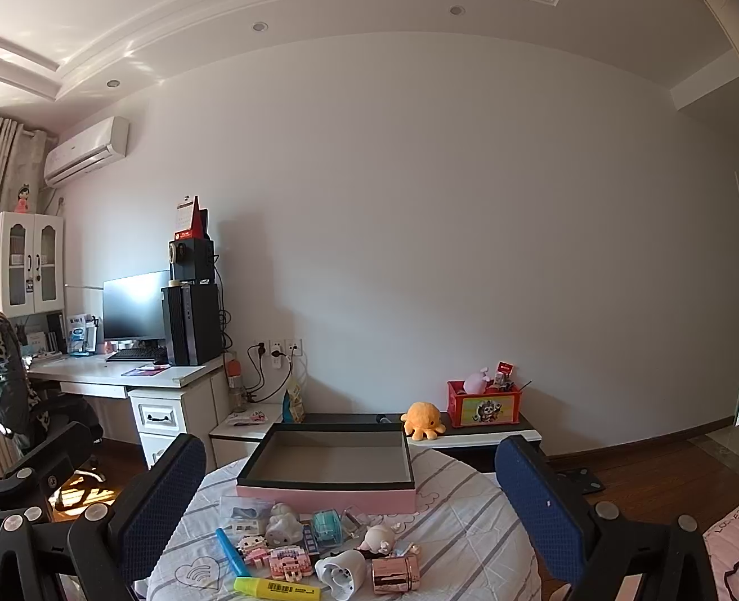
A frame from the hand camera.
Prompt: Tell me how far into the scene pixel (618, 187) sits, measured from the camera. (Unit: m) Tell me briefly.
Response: About 1.62m from the camera.

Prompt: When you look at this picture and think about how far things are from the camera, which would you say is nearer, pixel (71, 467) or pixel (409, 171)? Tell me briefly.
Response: Should be pixel (71, 467).

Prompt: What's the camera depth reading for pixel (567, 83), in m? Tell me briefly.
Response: Around 1.62m.

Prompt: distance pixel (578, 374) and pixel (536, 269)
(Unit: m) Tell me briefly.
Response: Approximately 0.63m.

